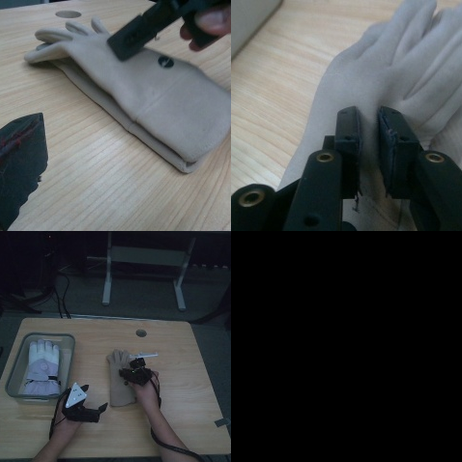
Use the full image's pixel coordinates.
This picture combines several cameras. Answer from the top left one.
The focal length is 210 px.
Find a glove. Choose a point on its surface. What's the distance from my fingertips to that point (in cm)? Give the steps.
Where the fingertips would meet: at (143, 129), depth: about 11.4 cm
Glove: at (163, 101), depth: about 17.5 cm
Forward = object depth - fingertip depth = 17.5 - 11.4 = 6.1 cm
Right of the fingertips: about 2.1 cm
Down from the fingertips: about -1.9 cm
Straight-line distance = sqrt(forward^2 + right^2 + down^2) = sqrt(6.1^2 + 2.1^2 + (-1.9)^2) = 6.7 cm
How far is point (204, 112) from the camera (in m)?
0.166
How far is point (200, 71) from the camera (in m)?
0.186
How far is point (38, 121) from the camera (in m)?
0.079
